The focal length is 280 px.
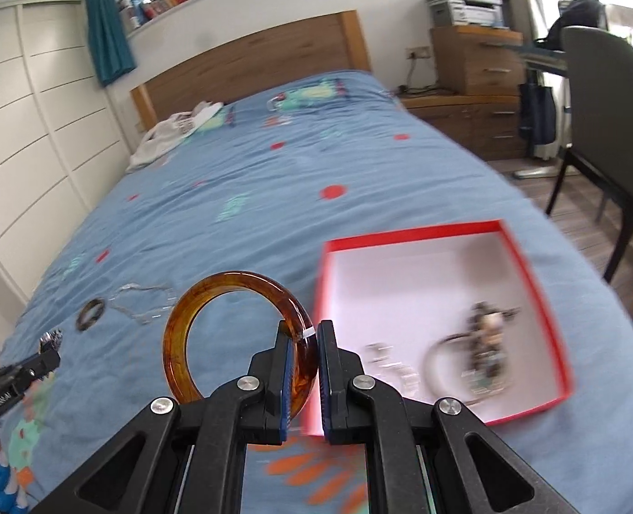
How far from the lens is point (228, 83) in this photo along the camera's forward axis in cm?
144.4

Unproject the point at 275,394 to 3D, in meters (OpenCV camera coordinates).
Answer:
(-0.012, 0.040, 0.074)

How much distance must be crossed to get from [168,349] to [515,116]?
6.310 feet

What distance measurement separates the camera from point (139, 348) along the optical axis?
0.297 m

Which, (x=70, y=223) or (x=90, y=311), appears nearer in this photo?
(x=90, y=311)

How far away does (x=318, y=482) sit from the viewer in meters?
0.162

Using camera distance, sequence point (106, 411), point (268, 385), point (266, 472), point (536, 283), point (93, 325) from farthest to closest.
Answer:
point (93, 325) > point (106, 411) > point (536, 283) > point (266, 472) > point (268, 385)

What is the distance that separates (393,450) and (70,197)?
5.973 ft

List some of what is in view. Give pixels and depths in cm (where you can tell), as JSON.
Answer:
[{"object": "amber bangle", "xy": [200, 301]}, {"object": "red box", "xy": [457, 280], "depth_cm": 27.0}, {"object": "grey chair", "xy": [607, 129]}, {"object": "wooden dresser", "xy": [476, 61], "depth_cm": 106.2}]

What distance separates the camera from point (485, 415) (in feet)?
0.547

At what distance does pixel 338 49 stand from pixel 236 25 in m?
0.656

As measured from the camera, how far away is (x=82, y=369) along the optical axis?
28.8 cm

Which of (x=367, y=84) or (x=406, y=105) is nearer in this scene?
(x=367, y=84)

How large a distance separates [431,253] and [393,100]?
1.116 m

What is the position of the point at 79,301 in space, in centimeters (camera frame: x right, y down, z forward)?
(-47.8, 9.0, 41.2)

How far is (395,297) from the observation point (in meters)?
0.280

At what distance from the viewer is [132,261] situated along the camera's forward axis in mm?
461

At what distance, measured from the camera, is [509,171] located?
51.43 inches
